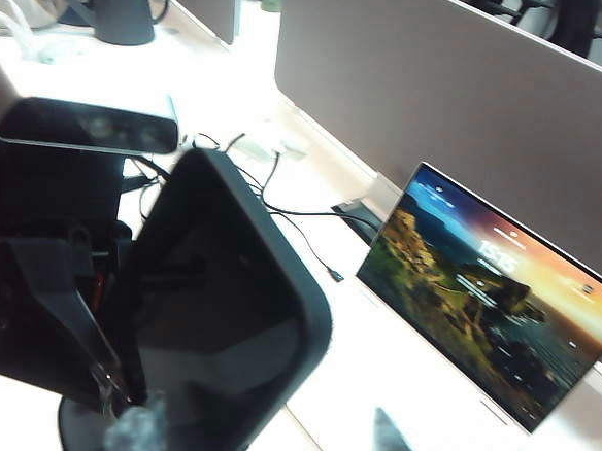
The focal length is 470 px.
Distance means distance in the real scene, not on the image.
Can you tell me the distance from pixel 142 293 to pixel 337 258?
0.583 metres

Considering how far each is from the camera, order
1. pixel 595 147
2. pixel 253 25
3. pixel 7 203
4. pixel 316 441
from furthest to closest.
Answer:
pixel 253 25 → pixel 595 147 → pixel 316 441 → pixel 7 203

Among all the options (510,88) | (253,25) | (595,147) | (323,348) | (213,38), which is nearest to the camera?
(323,348)

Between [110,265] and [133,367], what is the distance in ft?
0.250

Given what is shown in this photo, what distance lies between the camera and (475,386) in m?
0.586

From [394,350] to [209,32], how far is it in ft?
3.612

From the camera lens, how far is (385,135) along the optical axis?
0.856 meters

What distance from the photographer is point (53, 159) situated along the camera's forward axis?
0.691ft

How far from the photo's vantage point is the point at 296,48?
1.006 metres

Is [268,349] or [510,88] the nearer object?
[268,349]

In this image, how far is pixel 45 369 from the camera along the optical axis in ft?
0.608

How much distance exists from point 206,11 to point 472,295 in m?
1.098

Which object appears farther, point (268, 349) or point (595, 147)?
point (595, 147)

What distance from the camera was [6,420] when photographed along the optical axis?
473 millimetres

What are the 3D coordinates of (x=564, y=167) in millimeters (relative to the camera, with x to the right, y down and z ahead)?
(338, -75, 600)

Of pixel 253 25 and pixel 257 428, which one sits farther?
pixel 253 25

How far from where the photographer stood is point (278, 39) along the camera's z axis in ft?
3.449

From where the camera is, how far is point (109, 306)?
7.09 inches

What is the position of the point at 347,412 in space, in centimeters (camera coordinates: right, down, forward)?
(5.3, 21.3, 53.4)

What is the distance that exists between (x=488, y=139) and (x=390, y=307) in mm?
283

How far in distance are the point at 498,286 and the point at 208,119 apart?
2.201ft

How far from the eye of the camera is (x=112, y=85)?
0.201 meters

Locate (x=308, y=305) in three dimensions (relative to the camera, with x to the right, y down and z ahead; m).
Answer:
(0.002, 0.018, 0.107)
